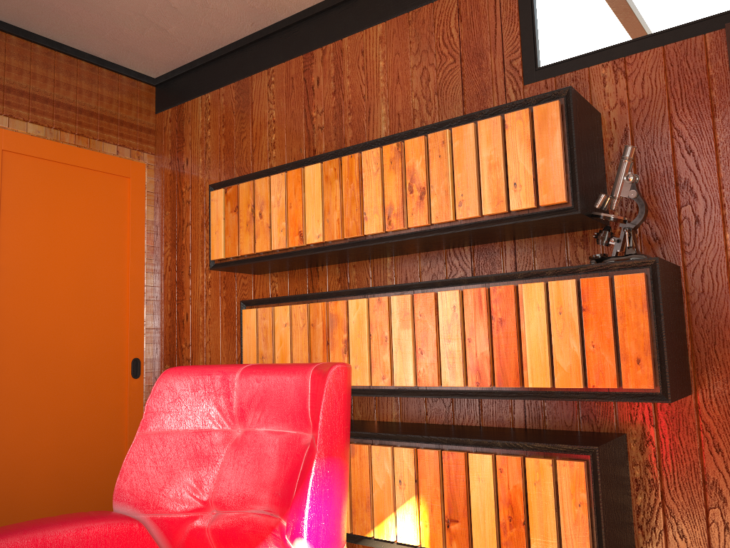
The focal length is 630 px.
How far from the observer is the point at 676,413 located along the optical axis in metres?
1.93

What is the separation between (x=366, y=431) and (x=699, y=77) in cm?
159

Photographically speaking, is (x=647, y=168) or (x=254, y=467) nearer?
(x=254, y=467)

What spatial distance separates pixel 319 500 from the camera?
114 cm

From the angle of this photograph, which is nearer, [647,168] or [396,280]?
[647,168]

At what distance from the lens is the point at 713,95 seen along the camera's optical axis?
1.93m

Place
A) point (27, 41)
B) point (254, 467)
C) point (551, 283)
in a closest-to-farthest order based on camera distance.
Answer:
point (254, 467), point (551, 283), point (27, 41)

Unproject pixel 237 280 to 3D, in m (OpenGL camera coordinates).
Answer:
(-0.64, -0.03, -3.15)

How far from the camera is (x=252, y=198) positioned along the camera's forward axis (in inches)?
105

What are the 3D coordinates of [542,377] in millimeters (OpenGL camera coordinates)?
(521, -303, -1861)

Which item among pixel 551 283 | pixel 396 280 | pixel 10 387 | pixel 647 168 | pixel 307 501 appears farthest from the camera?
pixel 10 387

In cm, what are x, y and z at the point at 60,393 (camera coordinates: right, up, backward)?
(-149, -58, -309)

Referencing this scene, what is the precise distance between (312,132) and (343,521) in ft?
6.68

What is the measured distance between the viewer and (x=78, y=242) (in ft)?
10.6

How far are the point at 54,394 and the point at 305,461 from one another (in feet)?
7.35

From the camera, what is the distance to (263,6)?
116 inches

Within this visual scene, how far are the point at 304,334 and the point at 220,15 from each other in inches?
64.3

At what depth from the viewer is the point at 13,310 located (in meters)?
2.95

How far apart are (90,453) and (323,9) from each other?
244 cm

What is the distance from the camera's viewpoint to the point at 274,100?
309cm

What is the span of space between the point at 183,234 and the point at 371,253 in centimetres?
138

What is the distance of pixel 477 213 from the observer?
2025 millimetres

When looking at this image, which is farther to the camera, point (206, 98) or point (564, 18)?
point (206, 98)
